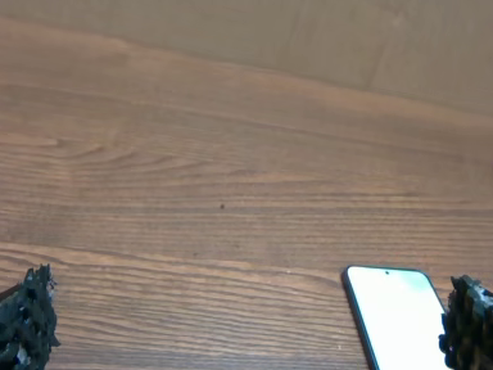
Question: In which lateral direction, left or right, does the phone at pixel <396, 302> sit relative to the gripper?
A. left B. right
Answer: B.

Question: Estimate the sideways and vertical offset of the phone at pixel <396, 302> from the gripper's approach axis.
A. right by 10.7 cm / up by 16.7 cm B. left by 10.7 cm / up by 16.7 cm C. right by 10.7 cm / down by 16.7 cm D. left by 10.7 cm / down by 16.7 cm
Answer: C.

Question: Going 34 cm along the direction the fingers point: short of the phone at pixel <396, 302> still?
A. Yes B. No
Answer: B.

